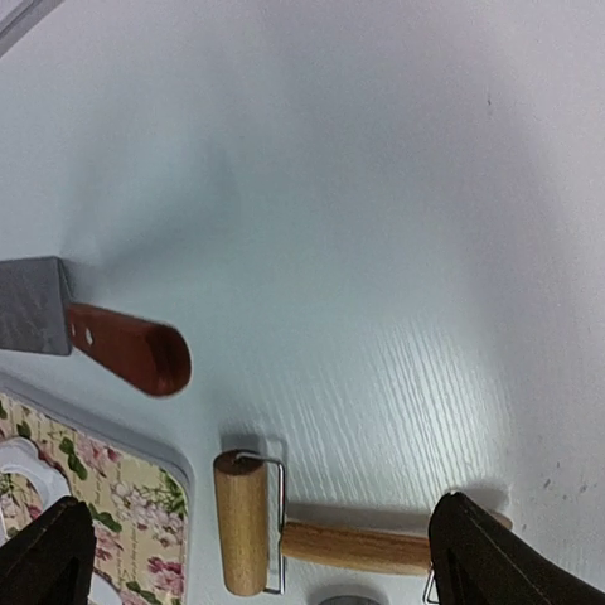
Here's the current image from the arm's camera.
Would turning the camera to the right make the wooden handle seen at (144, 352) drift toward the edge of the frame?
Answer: yes
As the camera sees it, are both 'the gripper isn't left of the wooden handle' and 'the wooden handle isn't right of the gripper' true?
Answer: yes
